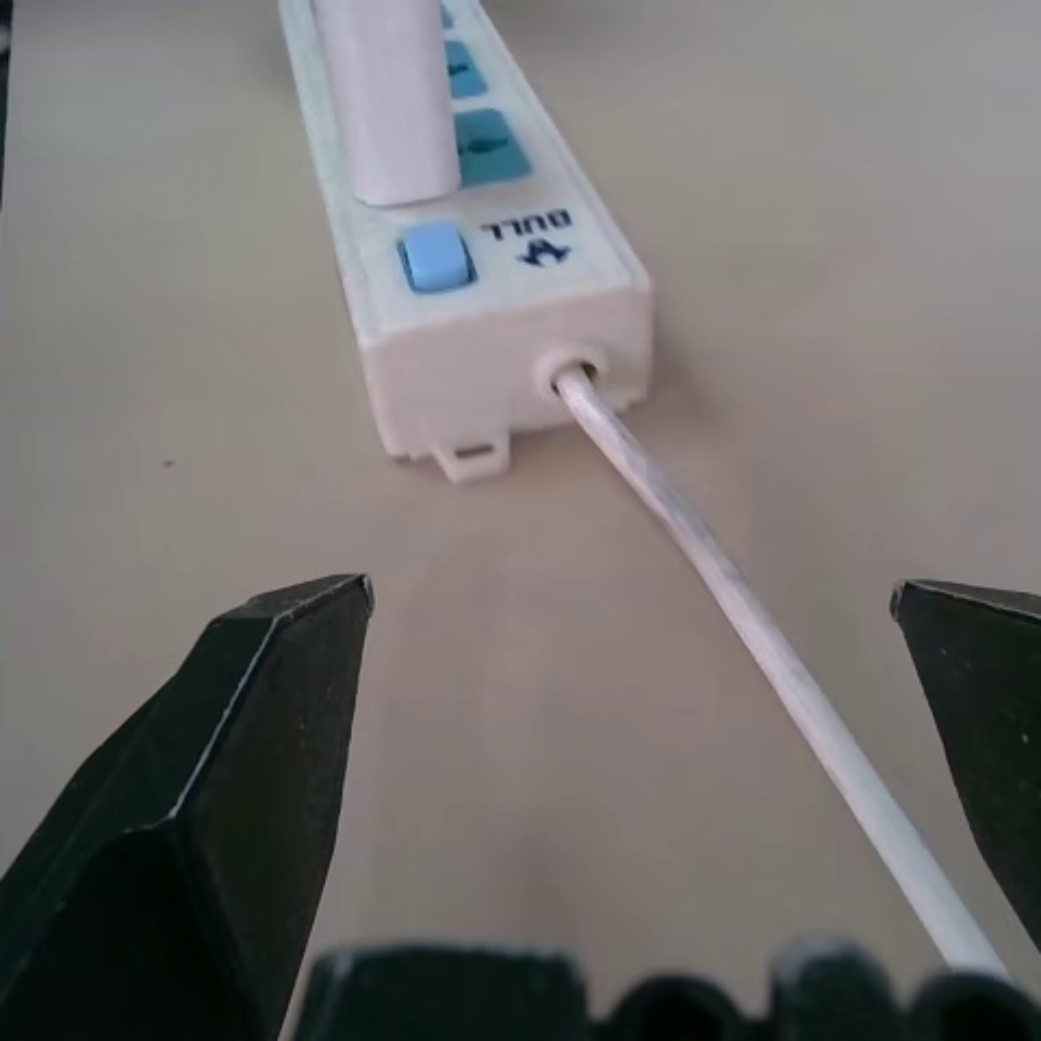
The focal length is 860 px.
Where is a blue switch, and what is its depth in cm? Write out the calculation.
Position in the image: (432, 256)
Endpoints: (401, 266), (467, 249)
Span in pixels = sqrt((467 - 401)**2 + (266 - 249)**2) = 68 px
Actual span ~ 1.3 cm
Distance = focal length * actual span / span in pixels = 860 * 1.3 / 68 = 16.4 cm
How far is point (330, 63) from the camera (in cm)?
16.8
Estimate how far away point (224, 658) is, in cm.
7.0
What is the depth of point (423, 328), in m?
0.162
